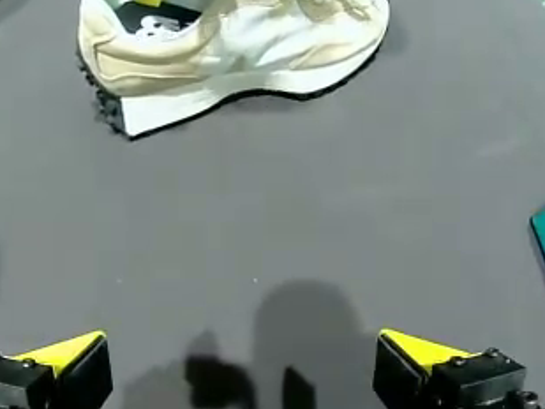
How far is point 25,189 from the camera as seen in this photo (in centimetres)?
27.3

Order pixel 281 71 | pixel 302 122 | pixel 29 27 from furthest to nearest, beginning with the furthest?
1. pixel 29 27
2. pixel 302 122
3. pixel 281 71

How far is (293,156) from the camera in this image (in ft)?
0.988

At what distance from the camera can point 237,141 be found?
303 millimetres

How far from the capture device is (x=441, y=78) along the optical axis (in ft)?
1.161

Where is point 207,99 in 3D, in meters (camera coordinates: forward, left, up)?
(0.292, 0.052, 0.085)

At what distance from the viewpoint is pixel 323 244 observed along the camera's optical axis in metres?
0.273

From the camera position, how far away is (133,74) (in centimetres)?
24.6

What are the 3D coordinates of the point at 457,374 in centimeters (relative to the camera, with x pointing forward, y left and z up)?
(7.3, -4.4, -3.9)

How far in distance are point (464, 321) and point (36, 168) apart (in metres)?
0.379

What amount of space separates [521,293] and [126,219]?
0.334m

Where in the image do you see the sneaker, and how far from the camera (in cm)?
(263,46), 26.2 cm

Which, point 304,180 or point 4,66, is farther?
point 4,66

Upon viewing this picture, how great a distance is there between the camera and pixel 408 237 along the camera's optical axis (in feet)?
0.917

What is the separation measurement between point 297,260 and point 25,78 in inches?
13.25

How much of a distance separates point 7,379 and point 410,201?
29.1 cm

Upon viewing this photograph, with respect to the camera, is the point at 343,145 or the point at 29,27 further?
the point at 29,27

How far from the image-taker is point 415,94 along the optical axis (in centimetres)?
34.0
